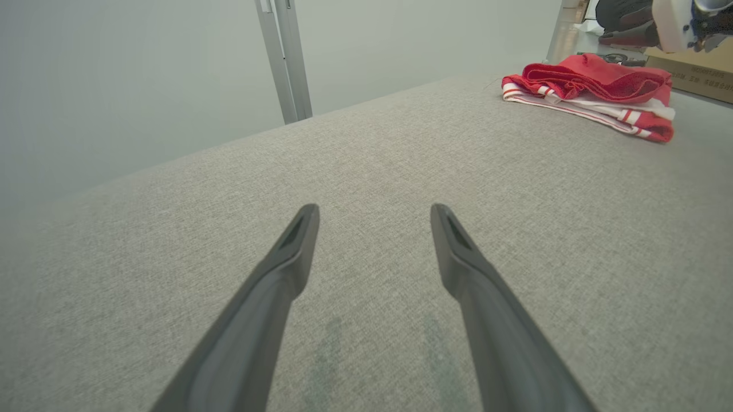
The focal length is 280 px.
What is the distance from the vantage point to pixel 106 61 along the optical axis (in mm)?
426

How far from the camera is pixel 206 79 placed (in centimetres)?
52.2

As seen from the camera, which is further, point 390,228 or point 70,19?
point 70,19

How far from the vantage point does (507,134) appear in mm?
279

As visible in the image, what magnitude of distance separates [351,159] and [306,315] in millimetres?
149

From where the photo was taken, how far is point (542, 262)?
162 mm

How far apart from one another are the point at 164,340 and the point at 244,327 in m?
0.11

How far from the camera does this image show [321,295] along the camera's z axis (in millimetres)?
150

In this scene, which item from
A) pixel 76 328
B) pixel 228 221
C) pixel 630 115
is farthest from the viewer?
pixel 630 115

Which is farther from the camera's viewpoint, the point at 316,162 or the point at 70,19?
the point at 70,19

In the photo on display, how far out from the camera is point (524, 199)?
203mm

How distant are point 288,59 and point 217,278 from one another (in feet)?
1.83

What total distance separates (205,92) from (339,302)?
1.798ft

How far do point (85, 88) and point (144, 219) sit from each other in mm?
407

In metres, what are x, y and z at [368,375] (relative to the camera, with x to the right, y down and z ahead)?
(0.002, 0.078, 0.120)

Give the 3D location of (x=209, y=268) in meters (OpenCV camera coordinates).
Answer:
(-0.093, 0.043, 0.166)

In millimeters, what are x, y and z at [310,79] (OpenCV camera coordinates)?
(-125, -271, 643)

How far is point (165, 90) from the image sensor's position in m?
0.49

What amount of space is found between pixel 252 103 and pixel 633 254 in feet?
2.07

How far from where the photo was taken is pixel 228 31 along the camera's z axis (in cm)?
50.6

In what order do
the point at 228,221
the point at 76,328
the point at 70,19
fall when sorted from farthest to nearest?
the point at 70,19 → the point at 228,221 → the point at 76,328

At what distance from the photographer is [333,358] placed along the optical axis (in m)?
0.13
